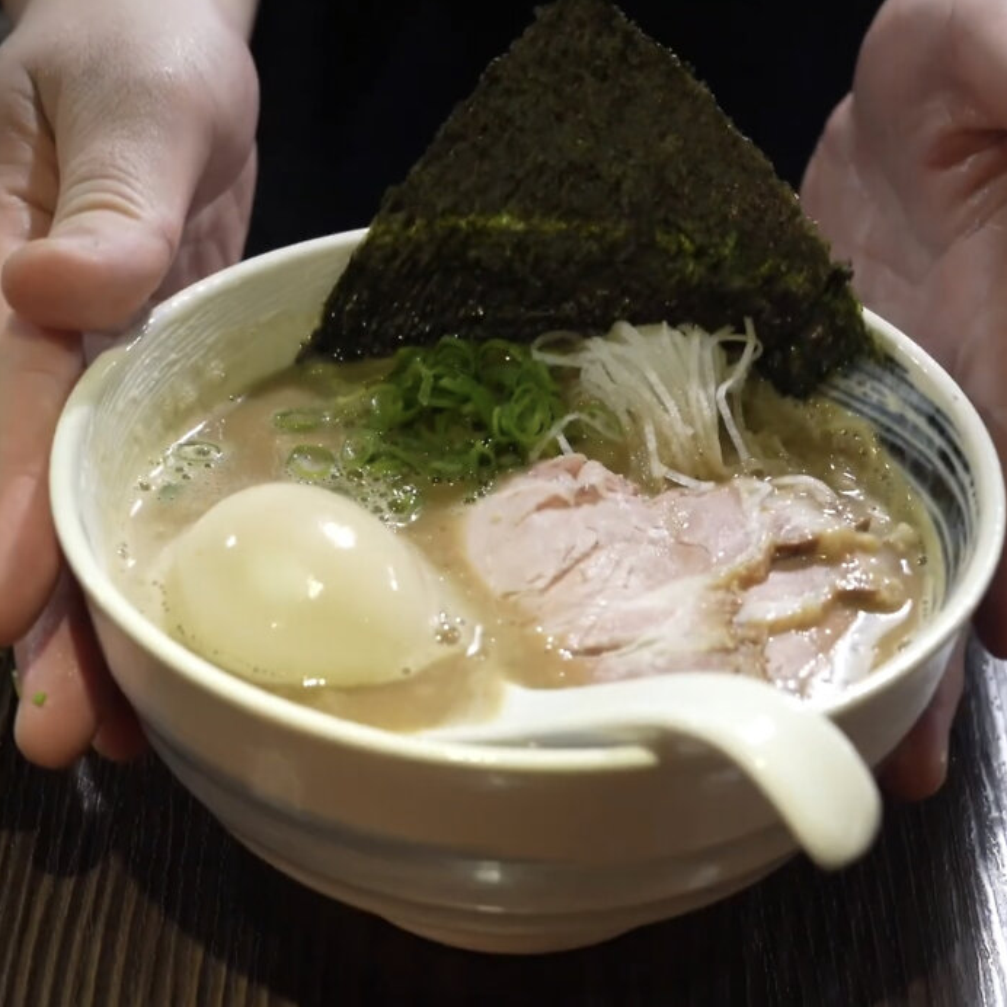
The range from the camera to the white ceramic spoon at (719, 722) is 39 centimetres.
